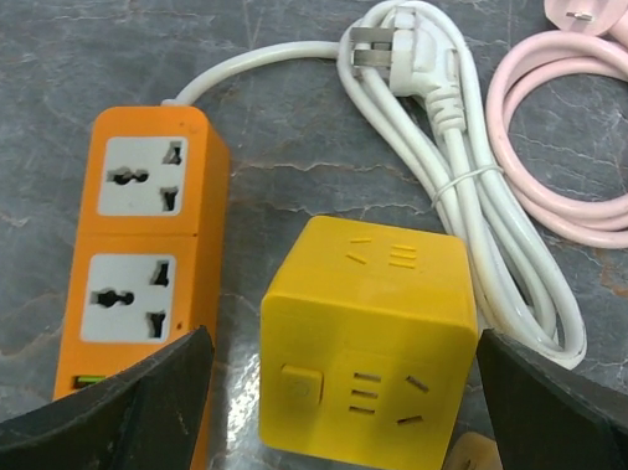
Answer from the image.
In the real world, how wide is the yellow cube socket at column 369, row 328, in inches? about 2.3 in
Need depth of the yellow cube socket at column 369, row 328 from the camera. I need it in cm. about 12.9 cm
